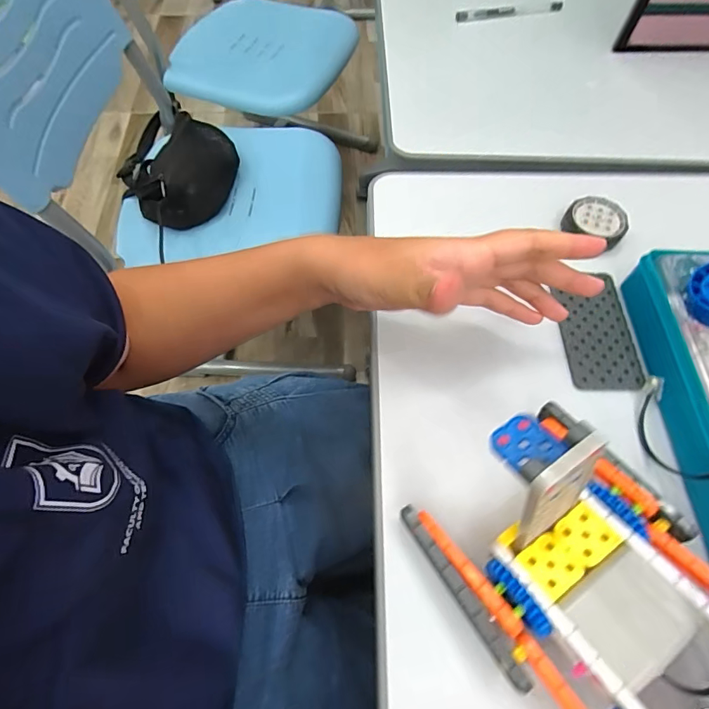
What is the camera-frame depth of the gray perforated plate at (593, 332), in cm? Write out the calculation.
Opposite edges: (595, 274), (633, 391)
Physical size parallel to the image plane ~ 9.2 cm
Apparent size = sqrt((633 - 595)**2 + (391 - 274)**2) = 123 px
Focal length ~ 430 px
Depth = focal length * physical size / apparent size = 430 * 9.2 / 123 = 32.2 cm
